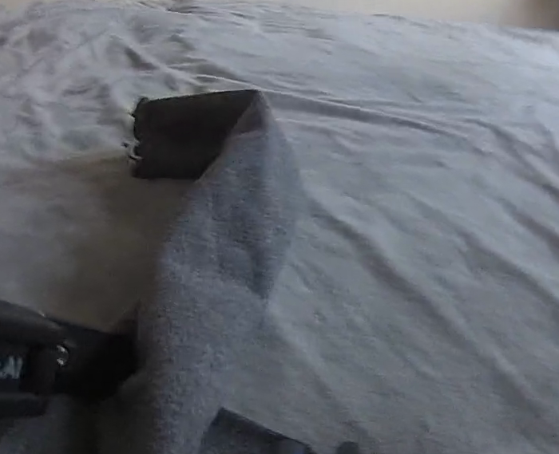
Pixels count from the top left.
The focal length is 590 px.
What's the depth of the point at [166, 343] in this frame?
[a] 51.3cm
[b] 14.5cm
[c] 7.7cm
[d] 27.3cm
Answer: [b]
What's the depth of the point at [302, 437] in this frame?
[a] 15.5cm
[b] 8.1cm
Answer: [a]
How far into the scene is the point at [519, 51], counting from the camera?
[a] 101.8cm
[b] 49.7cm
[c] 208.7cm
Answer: [a]
